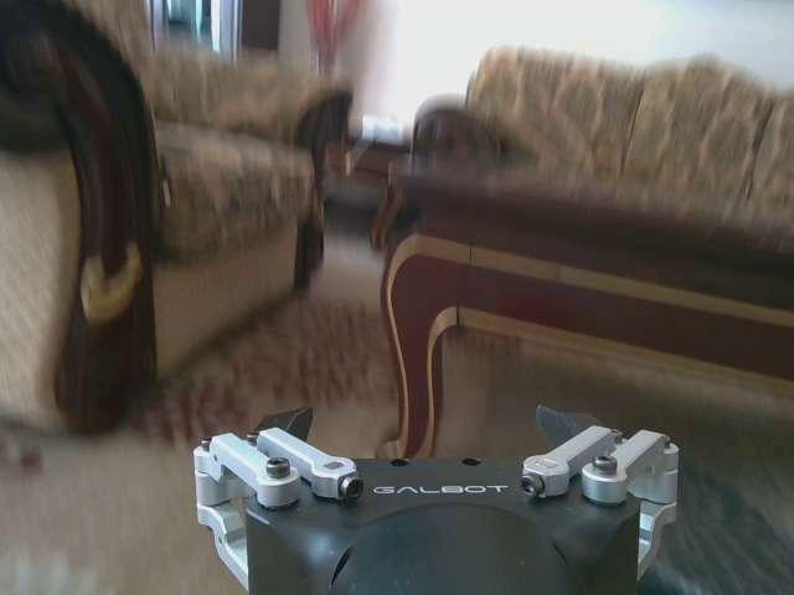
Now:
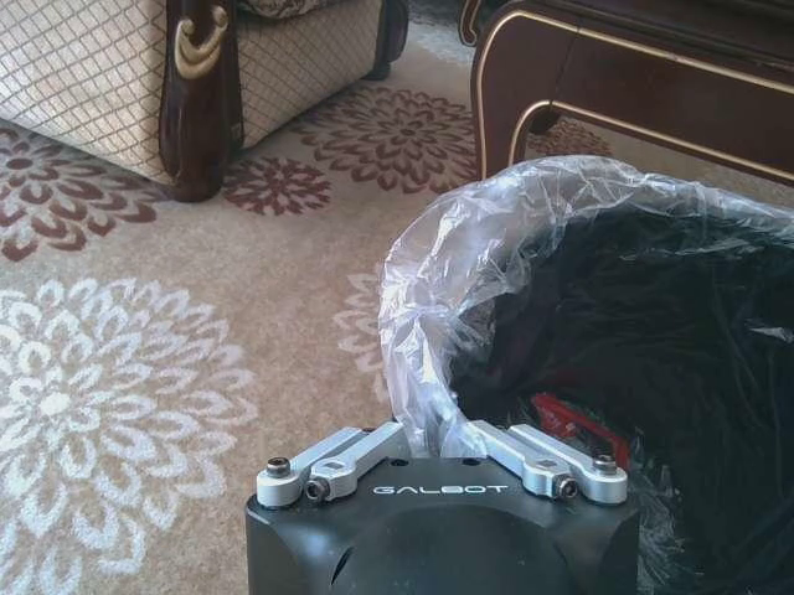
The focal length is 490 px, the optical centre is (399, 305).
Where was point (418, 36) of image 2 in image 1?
[335, 249]
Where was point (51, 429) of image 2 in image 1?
out of view
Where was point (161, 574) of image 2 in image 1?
out of view
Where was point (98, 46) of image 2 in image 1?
out of view
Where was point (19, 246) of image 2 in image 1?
out of view
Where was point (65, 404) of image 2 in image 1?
out of view
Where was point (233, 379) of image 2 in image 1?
out of view
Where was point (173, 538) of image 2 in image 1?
out of view
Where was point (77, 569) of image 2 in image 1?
out of view
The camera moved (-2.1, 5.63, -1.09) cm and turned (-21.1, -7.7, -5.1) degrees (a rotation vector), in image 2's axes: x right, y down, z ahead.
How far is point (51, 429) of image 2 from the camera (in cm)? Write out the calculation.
In image 1: out of view, so can't triangulate
Depth by eye ~ 54.3 cm
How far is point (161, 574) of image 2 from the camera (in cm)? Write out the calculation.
In image 1: out of view, so can't triangulate
Depth by eye ~ 46.3 cm
